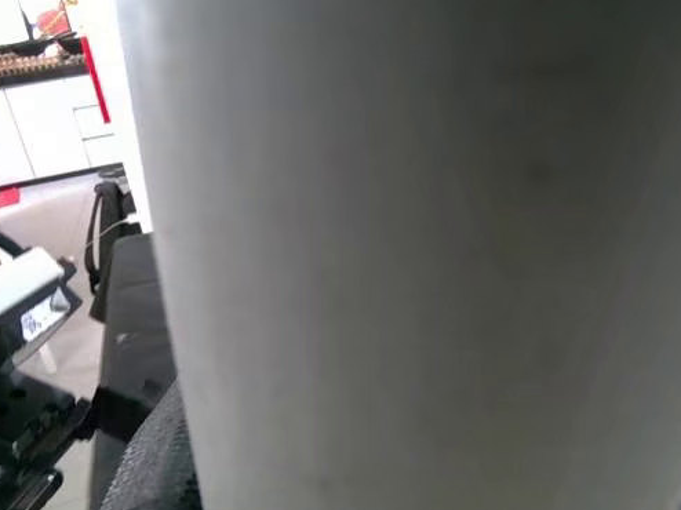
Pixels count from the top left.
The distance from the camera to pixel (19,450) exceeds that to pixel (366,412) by 15.4 centimetres.
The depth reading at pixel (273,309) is 5.0 centimetres.
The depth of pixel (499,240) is 4.4 centimetres.
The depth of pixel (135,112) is 5.3 centimetres.
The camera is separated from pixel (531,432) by 5.1 centimetres.
